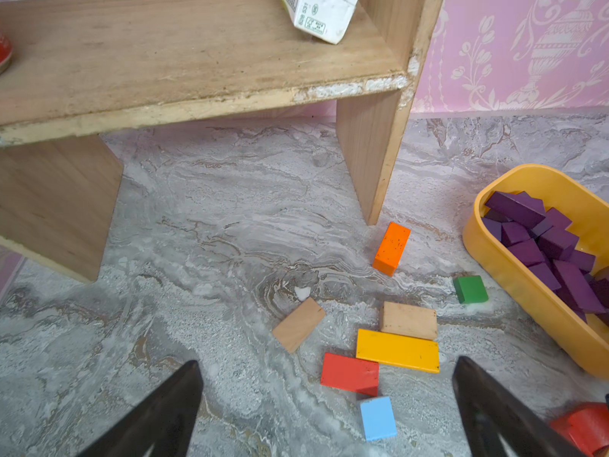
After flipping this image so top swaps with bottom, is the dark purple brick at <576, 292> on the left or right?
Right.
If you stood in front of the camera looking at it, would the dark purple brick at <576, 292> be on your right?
No.
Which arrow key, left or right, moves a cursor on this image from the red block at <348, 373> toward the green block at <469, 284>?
Right.
